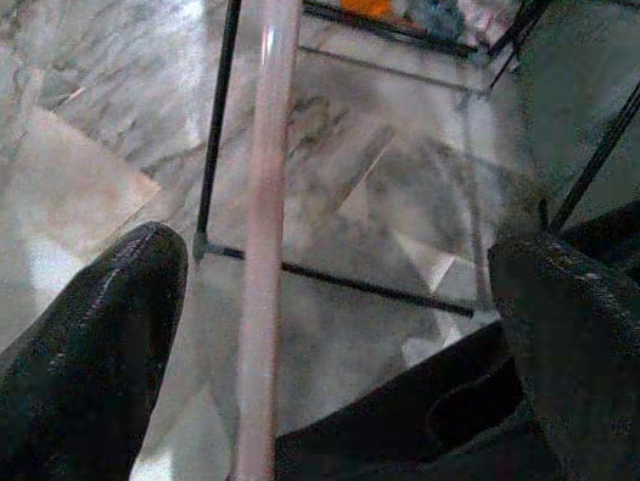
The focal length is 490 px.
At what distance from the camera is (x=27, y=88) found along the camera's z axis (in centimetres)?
93.3

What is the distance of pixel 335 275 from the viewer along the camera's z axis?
0.866m

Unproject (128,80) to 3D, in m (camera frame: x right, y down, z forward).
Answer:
(-0.398, -0.331, 0.991)

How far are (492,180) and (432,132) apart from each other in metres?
0.166

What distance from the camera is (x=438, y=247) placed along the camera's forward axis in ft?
3.078

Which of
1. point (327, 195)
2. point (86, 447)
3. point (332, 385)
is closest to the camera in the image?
point (86, 447)

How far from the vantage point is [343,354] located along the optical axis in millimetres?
810

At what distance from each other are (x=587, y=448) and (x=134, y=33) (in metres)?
1.192

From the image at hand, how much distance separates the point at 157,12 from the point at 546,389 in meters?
1.239

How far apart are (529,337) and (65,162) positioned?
94.5 centimetres

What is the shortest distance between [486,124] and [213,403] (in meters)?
0.834

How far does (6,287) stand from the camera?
2.485 feet

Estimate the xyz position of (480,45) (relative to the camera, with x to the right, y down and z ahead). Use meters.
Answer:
(0.400, -0.487, 1.216)

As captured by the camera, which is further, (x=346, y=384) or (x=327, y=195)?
(x=327, y=195)

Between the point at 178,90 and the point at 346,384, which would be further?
the point at 178,90

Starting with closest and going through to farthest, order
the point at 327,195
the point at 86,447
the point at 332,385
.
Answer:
the point at 86,447
the point at 332,385
the point at 327,195

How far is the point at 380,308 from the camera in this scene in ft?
2.814

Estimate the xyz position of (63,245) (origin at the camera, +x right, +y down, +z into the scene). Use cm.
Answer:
(-42.7, 0.8, 80.4)

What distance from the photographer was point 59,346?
0.060m

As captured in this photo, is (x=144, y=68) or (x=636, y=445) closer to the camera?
(x=636, y=445)

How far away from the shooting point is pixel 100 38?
103.2 centimetres

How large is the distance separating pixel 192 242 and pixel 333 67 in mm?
558

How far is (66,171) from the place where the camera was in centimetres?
86.6
